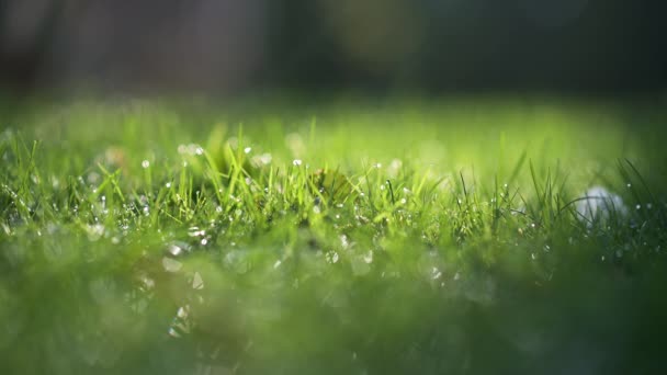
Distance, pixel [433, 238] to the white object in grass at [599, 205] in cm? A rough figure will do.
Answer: Approximately 15cm
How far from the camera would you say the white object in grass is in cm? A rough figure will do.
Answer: Approximately 77cm
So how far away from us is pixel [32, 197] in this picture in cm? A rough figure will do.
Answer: Approximately 73cm
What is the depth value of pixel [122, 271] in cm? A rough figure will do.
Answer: Approximately 64cm
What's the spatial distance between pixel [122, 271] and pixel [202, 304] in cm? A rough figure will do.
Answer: Approximately 6cm
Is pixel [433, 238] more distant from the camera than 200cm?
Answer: No
